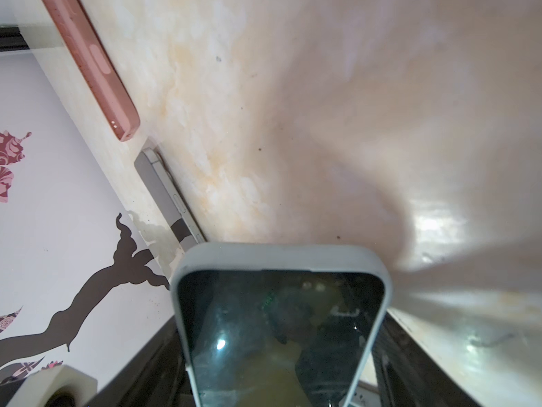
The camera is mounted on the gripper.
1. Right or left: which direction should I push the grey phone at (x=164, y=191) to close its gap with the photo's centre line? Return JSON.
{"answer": "right"}
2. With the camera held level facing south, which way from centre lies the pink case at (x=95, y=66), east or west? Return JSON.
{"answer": "east"}
